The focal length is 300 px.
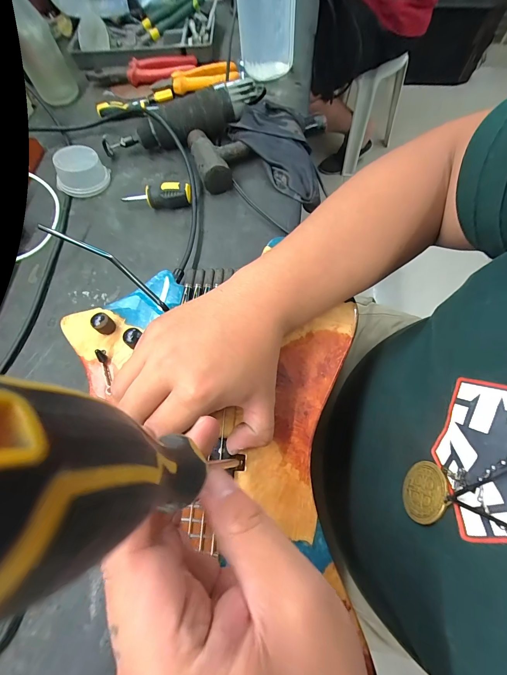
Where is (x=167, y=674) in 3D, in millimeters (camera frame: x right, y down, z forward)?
(-26, 101, 90)

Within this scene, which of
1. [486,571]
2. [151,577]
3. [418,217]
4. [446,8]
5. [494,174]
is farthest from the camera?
[446,8]

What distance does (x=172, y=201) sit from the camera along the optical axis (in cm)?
41.4

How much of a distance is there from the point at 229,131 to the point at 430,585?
566 millimetres

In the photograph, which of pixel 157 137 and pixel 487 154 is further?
pixel 157 137

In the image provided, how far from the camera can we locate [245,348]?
22.4 cm

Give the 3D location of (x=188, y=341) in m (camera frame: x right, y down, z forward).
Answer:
(-0.046, 0.003, 0.214)

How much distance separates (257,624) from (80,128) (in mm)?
672

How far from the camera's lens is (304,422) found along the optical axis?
0.266 metres

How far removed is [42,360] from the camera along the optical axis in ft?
1.142

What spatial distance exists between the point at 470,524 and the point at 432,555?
0.117ft

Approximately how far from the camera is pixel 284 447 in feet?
0.847

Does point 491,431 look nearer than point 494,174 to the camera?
Yes

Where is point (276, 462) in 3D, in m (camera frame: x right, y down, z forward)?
(0.019, 0.106, 0.254)

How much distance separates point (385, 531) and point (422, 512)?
0.170 feet

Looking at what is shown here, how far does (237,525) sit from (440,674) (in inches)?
7.03

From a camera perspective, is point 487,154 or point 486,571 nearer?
point 486,571

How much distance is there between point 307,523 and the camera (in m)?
0.236

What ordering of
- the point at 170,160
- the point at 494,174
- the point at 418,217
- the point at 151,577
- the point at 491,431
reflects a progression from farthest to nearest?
the point at 170,160
the point at 418,217
the point at 494,174
the point at 491,431
the point at 151,577

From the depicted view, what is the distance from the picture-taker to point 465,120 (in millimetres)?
270

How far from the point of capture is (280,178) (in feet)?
1.412

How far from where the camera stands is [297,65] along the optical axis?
54.5 centimetres

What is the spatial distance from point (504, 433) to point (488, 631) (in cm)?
10.2
